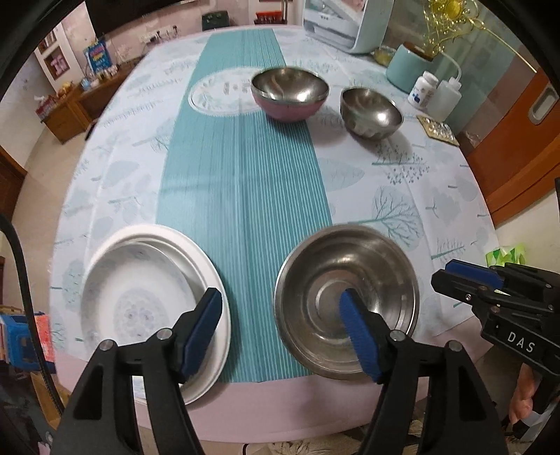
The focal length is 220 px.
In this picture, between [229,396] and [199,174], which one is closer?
[229,396]

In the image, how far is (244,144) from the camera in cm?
29.8

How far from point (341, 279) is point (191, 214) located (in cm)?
19.9

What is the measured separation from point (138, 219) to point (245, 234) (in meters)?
0.16

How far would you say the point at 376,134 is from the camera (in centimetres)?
28.0

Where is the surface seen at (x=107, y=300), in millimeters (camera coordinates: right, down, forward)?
(-215, 79, 197)

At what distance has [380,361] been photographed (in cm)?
6.5

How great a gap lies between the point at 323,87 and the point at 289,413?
0.45 metres

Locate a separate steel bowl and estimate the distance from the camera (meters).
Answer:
(371, 112), 0.296 meters

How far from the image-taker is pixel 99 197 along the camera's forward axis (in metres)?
0.26

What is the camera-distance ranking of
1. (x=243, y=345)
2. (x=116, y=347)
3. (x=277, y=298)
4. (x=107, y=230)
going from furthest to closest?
1. (x=107, y=230)
2. (x=243, y=345)
3. (x=277, y=298)
4. (x=116, y=347)

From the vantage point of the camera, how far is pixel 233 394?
0.621 feet

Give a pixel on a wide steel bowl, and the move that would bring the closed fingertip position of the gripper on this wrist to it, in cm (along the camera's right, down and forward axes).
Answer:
[332, 266], offset (6.0, -0.3, 10.2)

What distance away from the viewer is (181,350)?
0.07 metres

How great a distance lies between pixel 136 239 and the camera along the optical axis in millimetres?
227

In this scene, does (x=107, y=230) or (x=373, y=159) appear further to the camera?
(x=373, y=159)

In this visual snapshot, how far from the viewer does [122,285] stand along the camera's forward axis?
206 mm

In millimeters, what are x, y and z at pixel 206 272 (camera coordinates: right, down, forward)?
(-77, 37, 216)

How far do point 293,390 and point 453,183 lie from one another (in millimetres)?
430

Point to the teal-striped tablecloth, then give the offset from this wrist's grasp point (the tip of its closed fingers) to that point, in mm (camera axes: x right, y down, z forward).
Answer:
(241, 182), offset (-49, -108, 145)

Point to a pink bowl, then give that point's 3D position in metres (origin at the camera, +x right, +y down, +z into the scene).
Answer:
[288, 109], at (0.014, -0.179, 0.262)
